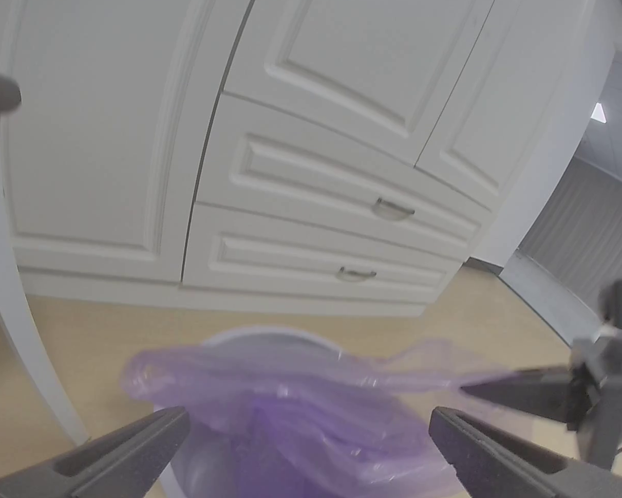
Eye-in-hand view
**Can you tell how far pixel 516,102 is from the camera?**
52.0cm

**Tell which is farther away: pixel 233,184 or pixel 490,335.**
pixel 490,335

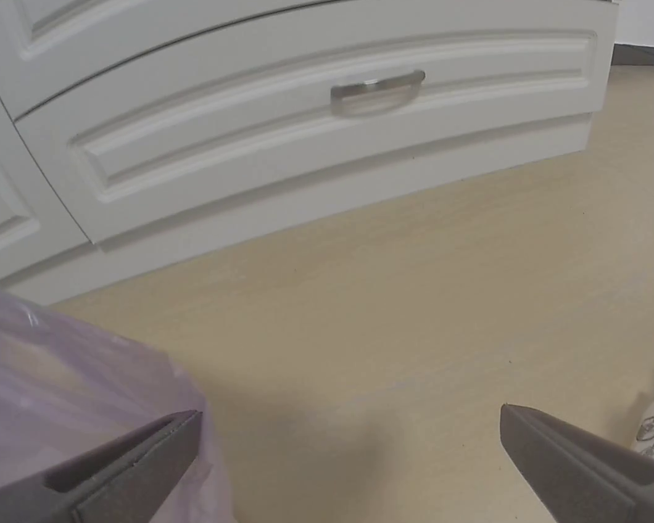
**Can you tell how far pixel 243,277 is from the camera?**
39.3cm

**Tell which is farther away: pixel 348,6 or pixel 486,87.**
pixel 486,87

